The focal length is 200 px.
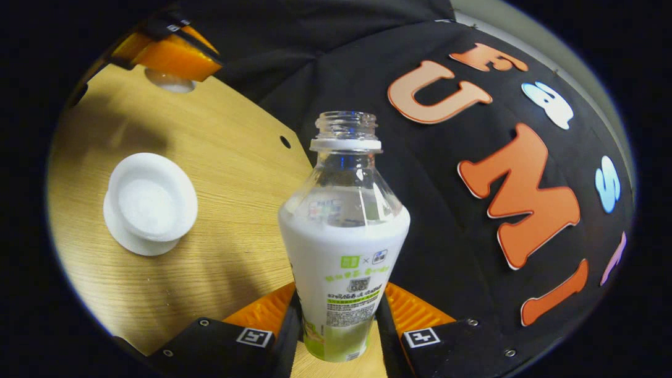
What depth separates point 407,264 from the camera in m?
0.419

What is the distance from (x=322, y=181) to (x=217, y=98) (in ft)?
1.623

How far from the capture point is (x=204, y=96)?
0.340 metres

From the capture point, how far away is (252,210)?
28.3cm

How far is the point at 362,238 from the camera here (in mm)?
69

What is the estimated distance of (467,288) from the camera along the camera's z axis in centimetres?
33.0

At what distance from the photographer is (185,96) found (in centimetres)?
27.6

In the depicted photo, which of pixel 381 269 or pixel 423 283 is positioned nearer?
pixel 381 269

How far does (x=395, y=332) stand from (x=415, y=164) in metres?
0.449

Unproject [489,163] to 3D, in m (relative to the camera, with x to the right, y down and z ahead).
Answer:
(0.369, -0.074, 0.367)

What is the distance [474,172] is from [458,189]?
0.064m

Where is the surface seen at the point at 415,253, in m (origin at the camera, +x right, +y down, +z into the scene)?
(0.188, 0.170, 0.415)

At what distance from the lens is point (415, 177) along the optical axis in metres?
0.452

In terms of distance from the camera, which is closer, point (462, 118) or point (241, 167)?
point (241, 167)

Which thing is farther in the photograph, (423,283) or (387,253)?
(423,283)

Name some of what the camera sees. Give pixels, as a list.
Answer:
- uncapped water bottle [343,235]
- open white teacup [151,197]

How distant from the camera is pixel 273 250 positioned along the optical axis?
265 millimetres

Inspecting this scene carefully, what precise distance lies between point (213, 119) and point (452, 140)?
21.83 inches
